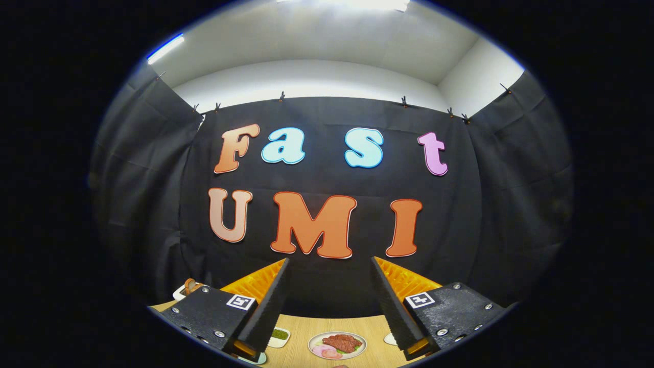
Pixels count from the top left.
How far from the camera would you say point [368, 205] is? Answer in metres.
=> It's 0.693 m away.
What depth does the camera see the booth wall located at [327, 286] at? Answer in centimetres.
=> Maybe 64.4 cm.
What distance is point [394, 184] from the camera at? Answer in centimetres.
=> 70.3 cm.
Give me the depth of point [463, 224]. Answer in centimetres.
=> It's about 64.4 cm away.
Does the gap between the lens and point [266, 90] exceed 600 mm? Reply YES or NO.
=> YES
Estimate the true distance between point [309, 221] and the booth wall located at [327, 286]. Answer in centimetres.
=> The distance is about 36.0 cm.
